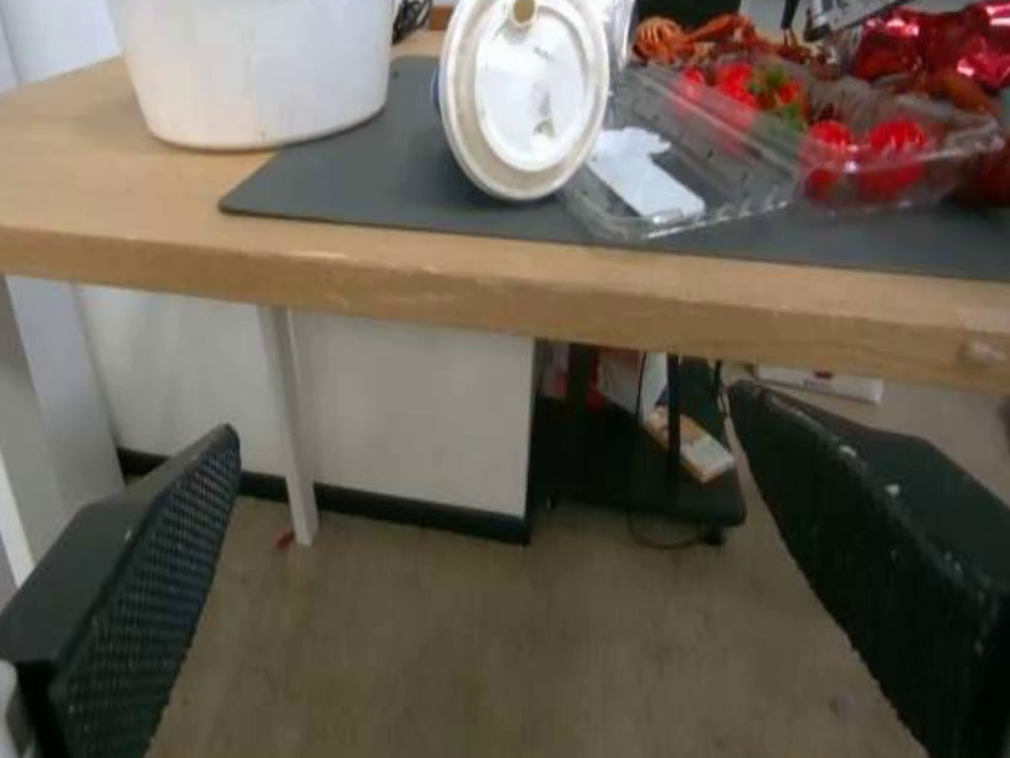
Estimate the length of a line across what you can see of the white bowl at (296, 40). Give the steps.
Real span: about 18.3 cm
Edges: (124, 54), (390, 33)
Apparent span = sqrt((390 - 124)^2 + (54 - 33)^2) = 267 px
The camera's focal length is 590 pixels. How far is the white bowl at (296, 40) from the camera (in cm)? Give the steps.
Distance = focal length * real span / apparent span = 590 * 18.3 / 267 = 40.4 cm
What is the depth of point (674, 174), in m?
0.330
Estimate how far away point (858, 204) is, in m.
0.291
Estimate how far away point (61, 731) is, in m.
0.069
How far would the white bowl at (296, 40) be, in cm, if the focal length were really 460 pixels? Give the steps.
Distance = focal length * real span / apparent span = 460 * 18.3 / 267 = 31.5 cm
